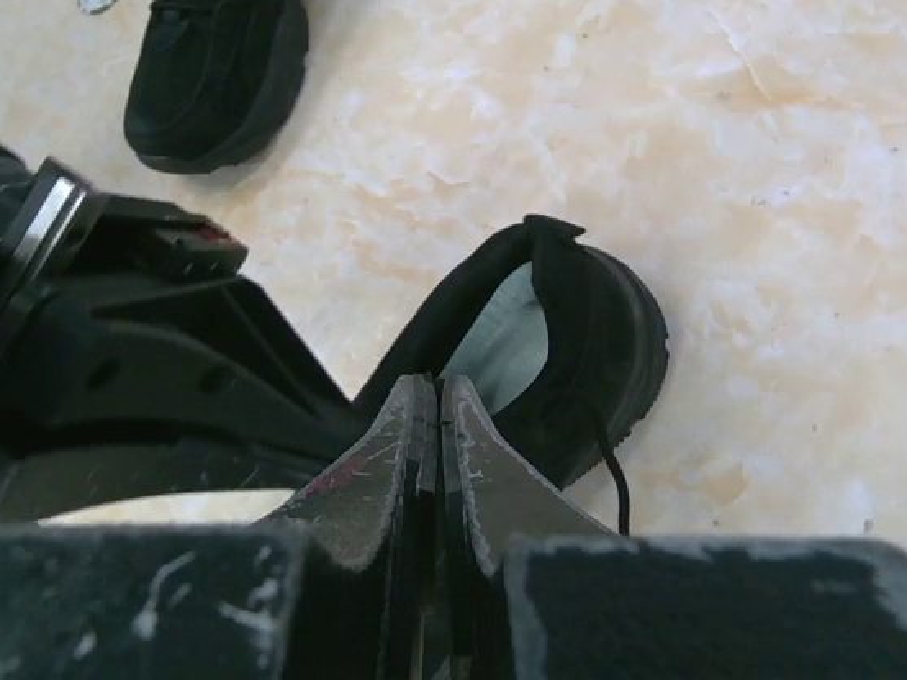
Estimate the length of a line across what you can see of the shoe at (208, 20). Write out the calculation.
Actual span: about 9.5 cm
Opposite edges: (151, 7), (307, 43)
Apparent span = sqrt((307 - 151)^2 + (43 - 7)^2) = 160 px
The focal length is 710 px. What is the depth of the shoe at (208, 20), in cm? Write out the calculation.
Depth = focal length * actual span / apparent span = 710 * 9.5 / 160 = 42.2 cm
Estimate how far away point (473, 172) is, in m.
0.41
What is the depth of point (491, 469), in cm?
9.3
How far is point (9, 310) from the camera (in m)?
0.13
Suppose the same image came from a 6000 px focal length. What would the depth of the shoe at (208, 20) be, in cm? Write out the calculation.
Depth = focal length * actual span / apparent span = 6000 * 9.5 / 160 = 356.2 cm
